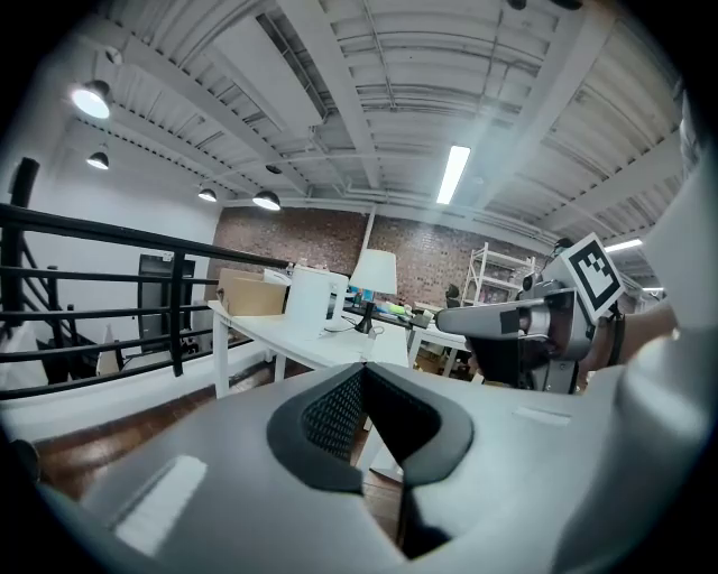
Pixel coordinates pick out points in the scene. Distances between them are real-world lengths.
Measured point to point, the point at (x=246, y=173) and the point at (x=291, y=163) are 1.68 metres apart.
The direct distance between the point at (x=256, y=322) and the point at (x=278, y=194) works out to 4.96 metres.
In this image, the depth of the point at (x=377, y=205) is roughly 3.44 metres.
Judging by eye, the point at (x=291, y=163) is 2.98 metres from the camera.
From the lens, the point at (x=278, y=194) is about 4.25 metres away.
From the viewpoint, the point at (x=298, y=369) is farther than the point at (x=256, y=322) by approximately 0.93 metres.
